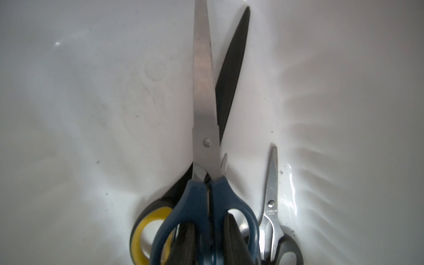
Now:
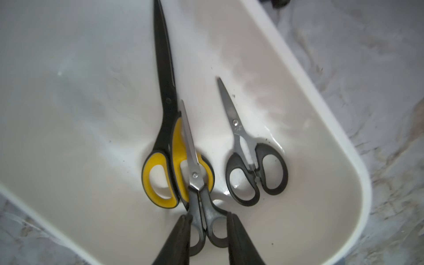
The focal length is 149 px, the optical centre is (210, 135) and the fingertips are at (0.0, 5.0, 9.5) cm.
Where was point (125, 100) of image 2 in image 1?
[146, 119]
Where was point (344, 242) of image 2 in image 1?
out of view
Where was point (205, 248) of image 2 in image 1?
out of view
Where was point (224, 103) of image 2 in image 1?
[267, 176]
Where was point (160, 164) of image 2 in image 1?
[163, 219]
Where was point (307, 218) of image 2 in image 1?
out of view
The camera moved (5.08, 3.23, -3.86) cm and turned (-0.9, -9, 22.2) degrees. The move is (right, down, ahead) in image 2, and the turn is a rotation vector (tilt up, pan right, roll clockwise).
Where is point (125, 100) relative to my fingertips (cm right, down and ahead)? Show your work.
In image 1: (146, 119)
Lens distortion: small
With the camera's turn undone = (146, 119) rotated by (0.9, 9, -22.2) degrees = (170, 137)
Shift in x = 170 − 125 = 45 px
Pixels from centre = 170 − 210 = -40 px
Depth = (focal length × move right − pixels from centre × move ahead) / shift = (149 × 5.08 − (-40) × (-3.86)) / 45 = (756.92 − 154.4) / 45 = 602.52 / 45 = 13.4 cm
Right of the camera ≈ -7.6 cm
Down from the camera ≈ -3.0 cm
Offset = (right, down, depth) − fingertips = (-7.6, -3.0, 13.4) − (0.0, 5.0, 9.5) = (-7.6, -8.0, 3.9) cm
Would the fingertips close on that exact spot? no
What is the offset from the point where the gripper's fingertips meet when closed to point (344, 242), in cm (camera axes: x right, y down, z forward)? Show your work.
In image 1: out of view, so can't triangulate
Depth ≈ 9.2 cm
Right of the camera ≈ 8.4 cm
Down from the camera ≈ 6.2 cm
Offset = (right, down, depth) − fingertips = (8.4, 6.2, 9.2) − (0.0, 5.0, 9.5) = (8.4, 1.2, -0.3) cm
Would the fingertips close on that exact spot? no
